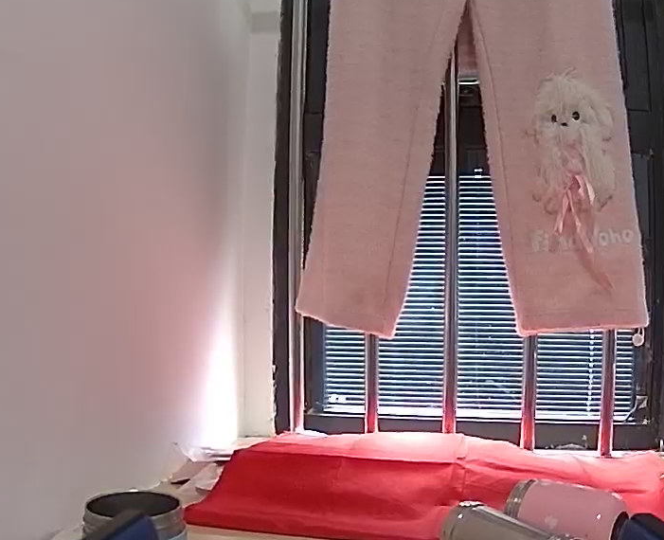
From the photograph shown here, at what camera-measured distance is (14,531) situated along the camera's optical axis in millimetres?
648

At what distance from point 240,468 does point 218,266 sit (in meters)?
0.410

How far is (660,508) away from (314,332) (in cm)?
68.0

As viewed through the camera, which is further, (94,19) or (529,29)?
(529,29)

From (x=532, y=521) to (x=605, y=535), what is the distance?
7.4 centimetres

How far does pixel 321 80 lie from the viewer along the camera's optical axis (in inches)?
48.71

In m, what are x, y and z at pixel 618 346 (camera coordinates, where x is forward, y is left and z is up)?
(1.142, -0.494, -0.126)

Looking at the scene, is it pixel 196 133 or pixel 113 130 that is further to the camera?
pixel 196 133

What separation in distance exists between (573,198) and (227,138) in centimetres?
60.8

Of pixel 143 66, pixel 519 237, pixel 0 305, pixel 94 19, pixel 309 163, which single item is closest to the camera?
pixel 0 305

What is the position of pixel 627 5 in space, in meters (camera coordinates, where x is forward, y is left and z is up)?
(1.132, -0.520, 0.494)

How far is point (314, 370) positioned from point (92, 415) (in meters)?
0.512

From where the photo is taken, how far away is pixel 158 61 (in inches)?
38.60

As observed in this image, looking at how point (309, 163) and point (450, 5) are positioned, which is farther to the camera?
point (309, 163)

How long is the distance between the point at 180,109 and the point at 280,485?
1.906ft

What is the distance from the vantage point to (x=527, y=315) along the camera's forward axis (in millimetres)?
1016

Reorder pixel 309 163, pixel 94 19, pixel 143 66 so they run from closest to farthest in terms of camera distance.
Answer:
pixel 94 19
pixel 143 66
pixel 309 163

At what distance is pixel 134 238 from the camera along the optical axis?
930 mm

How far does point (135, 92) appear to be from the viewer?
922mm

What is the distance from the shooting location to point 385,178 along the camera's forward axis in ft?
3.505

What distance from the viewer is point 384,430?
3.880ft

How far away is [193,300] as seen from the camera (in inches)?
43.87

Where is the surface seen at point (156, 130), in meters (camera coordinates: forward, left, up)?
(0.982, 0.253, 0.204)
